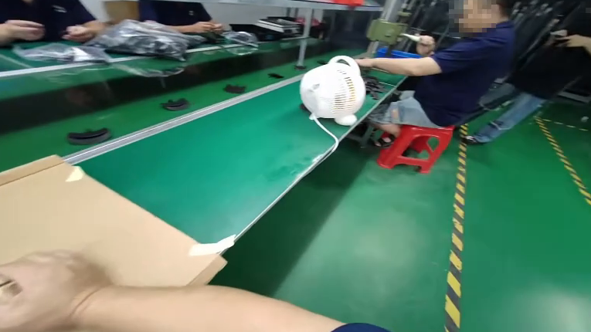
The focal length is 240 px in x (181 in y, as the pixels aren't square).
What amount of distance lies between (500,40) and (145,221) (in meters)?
1.500

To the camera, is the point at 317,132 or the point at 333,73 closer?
the point at 333,73

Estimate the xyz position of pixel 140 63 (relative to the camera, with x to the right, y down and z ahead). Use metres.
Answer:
(-0.734, -0.648, 1.162)

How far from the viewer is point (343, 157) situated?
1751 millimetres

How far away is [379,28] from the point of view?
4.057 feet

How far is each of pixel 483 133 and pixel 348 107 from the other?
2404 mm

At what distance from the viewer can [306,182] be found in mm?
1396

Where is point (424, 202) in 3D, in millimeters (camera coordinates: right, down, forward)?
(823, 302, 1512)

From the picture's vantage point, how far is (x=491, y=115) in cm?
207.7

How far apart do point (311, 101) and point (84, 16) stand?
131.6 cm

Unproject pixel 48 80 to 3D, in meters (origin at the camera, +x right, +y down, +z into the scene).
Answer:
(-1.063, -0.491, 1.086)

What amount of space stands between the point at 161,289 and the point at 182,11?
6.498 feet

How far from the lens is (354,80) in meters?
0.656

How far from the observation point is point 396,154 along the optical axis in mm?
1680

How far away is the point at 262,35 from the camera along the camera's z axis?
1.638 metres

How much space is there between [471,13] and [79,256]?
58.09 inches

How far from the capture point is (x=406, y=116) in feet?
4.637

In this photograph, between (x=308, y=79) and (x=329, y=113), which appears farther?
(x=329, y=113)

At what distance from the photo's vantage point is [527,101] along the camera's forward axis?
171.3 cm

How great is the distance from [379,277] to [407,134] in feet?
3.736
